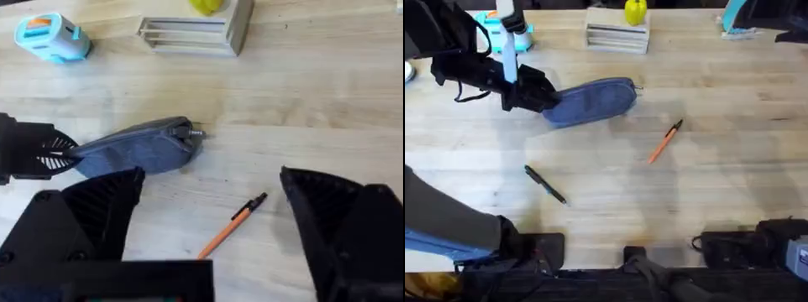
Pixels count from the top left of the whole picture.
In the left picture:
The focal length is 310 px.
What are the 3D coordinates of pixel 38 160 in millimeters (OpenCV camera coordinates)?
(-254, 15, 486)

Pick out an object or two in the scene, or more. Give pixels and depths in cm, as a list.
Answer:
- orange pen (231,224): 46.4 cm
- bag (143,149): 49.4 cm

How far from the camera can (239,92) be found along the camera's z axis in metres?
0.51

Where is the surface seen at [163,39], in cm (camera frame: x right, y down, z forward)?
(-7.2, -21.2, 57.9)

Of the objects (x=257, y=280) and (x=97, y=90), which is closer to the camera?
(x=257, y=280)

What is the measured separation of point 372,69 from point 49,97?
0.65 metres

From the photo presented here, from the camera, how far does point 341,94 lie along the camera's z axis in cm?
44.3

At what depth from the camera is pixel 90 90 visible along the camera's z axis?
25.91 inches

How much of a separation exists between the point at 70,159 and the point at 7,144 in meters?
0.09

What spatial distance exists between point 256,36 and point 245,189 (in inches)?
10.36

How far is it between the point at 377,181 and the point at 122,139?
372 mm

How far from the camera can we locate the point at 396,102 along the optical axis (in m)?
0.41

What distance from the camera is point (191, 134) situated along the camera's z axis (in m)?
0.50

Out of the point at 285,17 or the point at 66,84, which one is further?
the point at 66,84

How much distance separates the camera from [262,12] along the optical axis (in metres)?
0.53

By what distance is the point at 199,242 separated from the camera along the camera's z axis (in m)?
0.49

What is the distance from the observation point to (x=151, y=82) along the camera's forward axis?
59.4 centimetres

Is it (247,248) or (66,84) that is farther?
(66,84)
